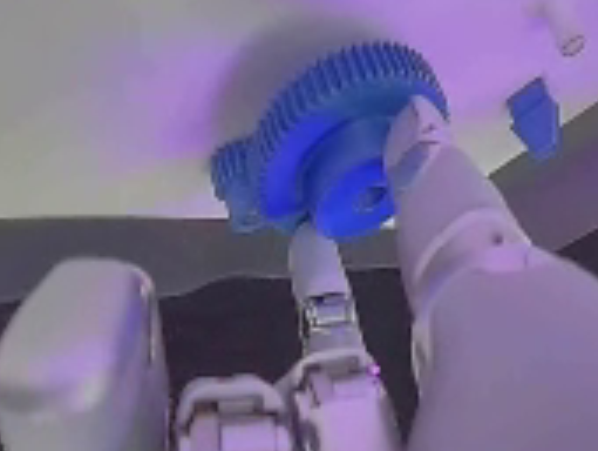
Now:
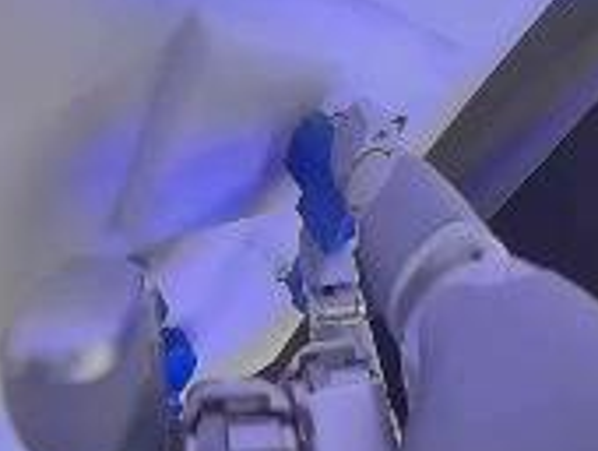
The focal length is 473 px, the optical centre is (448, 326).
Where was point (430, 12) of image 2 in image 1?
out of view
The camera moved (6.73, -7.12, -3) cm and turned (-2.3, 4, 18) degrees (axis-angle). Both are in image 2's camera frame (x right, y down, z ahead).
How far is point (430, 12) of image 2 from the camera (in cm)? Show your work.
Same point in image 1: out of view, so can't triangulate
Estimated depth ≈ 12.6 cm
